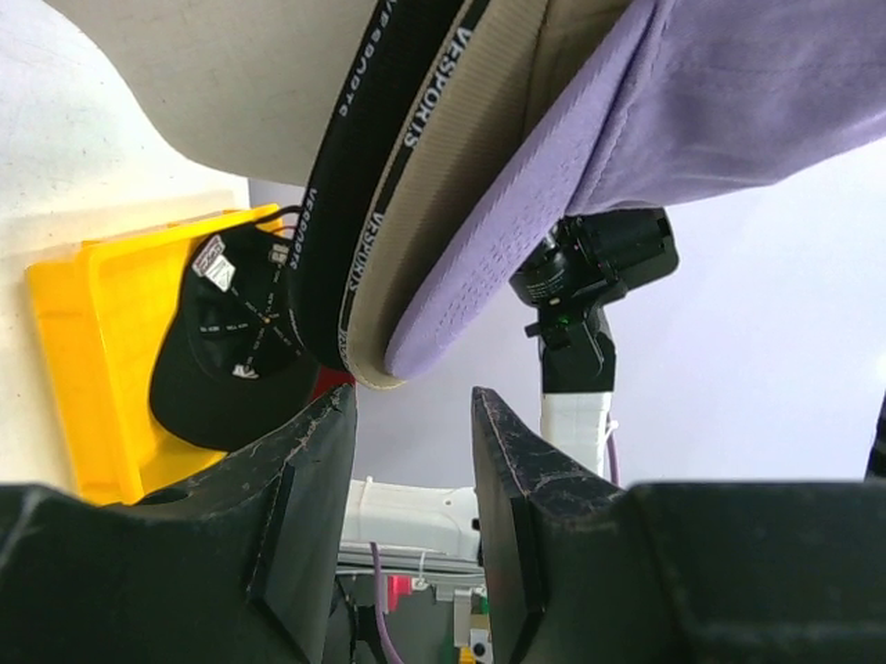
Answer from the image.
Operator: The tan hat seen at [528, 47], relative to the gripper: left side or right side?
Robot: right
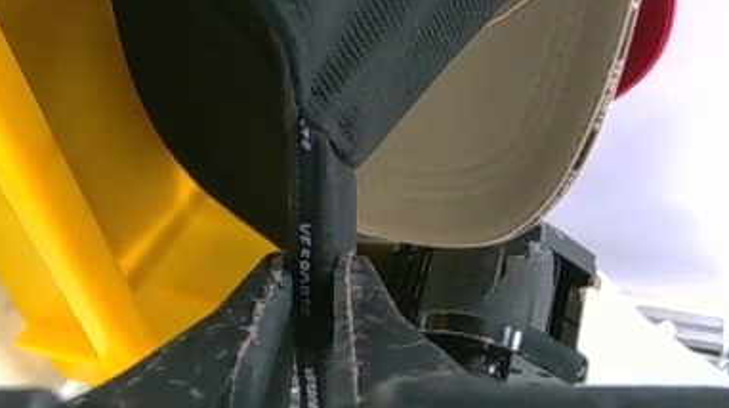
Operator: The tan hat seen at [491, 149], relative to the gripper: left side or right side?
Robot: right
